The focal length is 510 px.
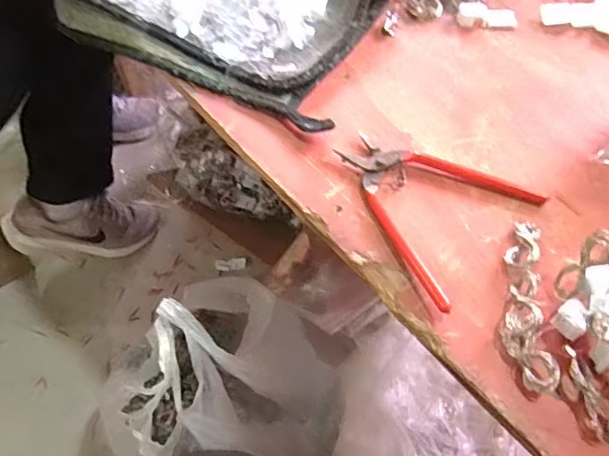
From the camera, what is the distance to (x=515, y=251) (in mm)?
330

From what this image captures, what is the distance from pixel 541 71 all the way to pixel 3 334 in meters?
0.90

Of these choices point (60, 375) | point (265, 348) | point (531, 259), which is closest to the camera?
point (531, 259)

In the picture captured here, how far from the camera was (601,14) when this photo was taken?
0.49m

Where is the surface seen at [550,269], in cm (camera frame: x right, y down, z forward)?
(16.5, 2.8, 32.6)

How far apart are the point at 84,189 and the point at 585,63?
0.73 m

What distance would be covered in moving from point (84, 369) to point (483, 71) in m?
0.77

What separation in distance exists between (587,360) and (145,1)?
1.491 feet

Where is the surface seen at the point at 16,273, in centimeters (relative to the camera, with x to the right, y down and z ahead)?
(-50.6, 8.3, 93.4)

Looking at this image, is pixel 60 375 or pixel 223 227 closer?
pixel 223 227

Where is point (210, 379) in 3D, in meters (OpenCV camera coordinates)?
(-0.103, 0.168, 0.556)

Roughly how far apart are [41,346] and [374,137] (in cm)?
73.9

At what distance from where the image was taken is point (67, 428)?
0.83 m

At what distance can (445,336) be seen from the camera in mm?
304

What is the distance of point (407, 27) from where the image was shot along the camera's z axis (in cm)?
47.9

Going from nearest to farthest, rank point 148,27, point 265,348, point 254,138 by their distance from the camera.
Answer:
point 254,138
point 148,27
point 265,348

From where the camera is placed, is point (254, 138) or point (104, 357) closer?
point (254, 138)

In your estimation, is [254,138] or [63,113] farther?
[63,113]

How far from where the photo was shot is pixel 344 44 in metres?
0.44

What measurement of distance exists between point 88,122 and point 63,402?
1.473 ft

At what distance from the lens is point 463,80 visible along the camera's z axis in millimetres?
439

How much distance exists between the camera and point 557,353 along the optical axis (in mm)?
295

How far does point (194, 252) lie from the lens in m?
0.97
